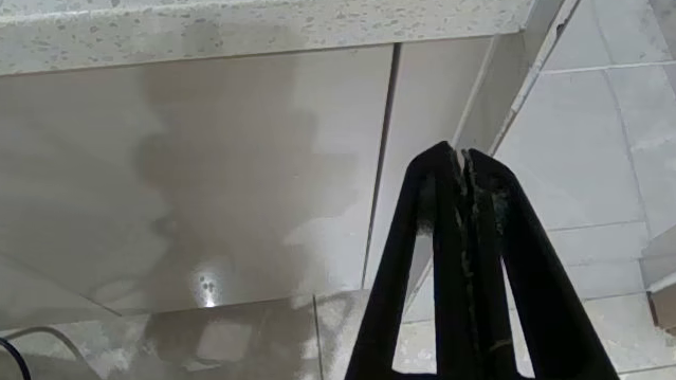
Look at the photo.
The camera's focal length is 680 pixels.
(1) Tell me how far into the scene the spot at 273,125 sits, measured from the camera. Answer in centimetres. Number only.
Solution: 45.3
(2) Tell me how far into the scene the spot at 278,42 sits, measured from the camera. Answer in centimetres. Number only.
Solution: 31.4
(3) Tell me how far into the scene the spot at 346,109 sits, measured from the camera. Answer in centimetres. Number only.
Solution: 43.8
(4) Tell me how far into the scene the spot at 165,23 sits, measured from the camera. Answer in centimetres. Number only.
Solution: 29.1
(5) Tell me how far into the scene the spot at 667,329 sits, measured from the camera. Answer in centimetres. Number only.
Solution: 99.2
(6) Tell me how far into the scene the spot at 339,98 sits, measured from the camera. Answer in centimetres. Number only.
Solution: 42.3
